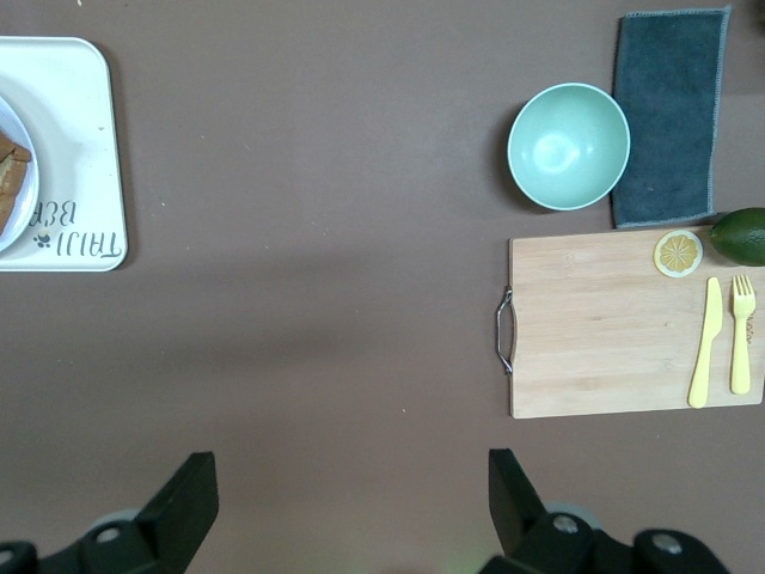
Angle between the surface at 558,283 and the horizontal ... 0 degrees
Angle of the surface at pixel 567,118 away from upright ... 59 degrees
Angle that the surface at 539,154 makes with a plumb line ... 82 degrees
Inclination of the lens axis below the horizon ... 79 degrees
